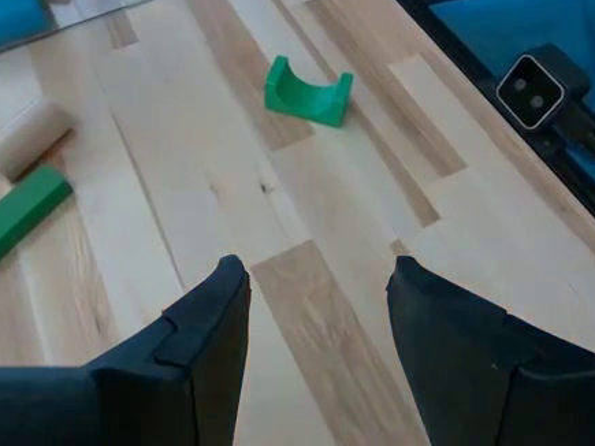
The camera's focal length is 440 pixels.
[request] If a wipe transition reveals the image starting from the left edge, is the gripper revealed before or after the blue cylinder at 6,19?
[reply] After
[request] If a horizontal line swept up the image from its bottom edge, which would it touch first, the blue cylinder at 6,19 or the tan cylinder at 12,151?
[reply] The tan cylinder
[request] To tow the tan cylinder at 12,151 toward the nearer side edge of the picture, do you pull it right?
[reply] No
